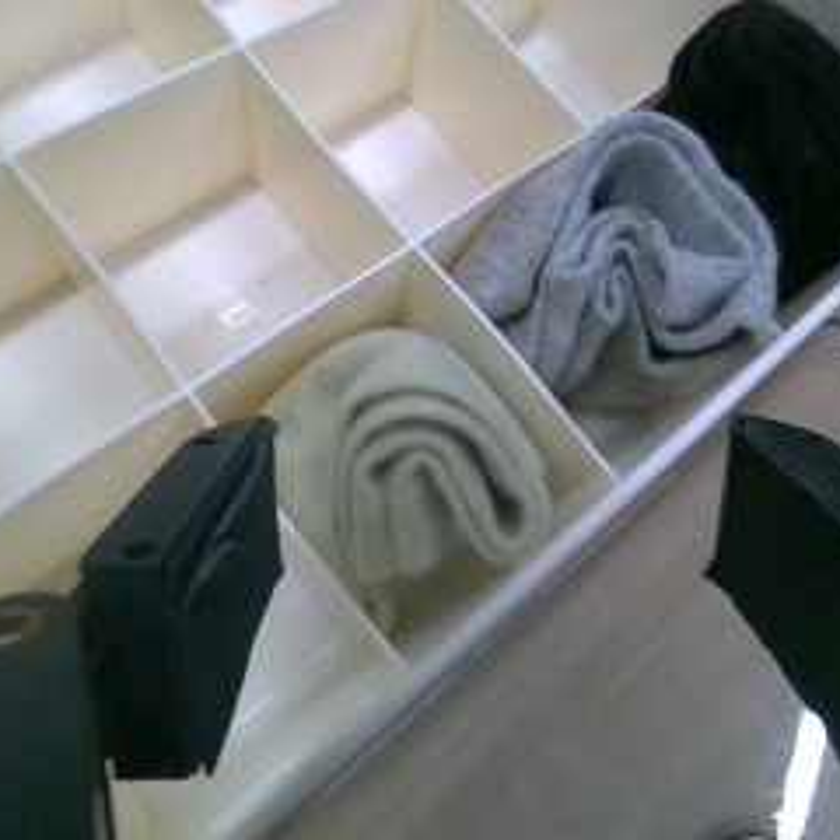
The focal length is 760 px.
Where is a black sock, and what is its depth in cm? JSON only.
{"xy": [789, 120], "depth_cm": 16.6}
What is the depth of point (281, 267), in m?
0.208
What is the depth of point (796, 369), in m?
0.230
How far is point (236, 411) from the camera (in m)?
0.165
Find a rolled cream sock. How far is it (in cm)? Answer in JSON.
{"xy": [414, 463], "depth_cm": 12.5}
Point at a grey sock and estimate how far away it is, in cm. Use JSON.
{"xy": [624, 264], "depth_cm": 15.9}
